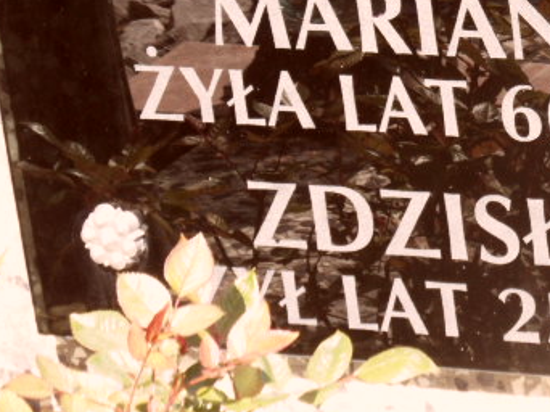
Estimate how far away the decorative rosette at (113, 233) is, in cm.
146.5
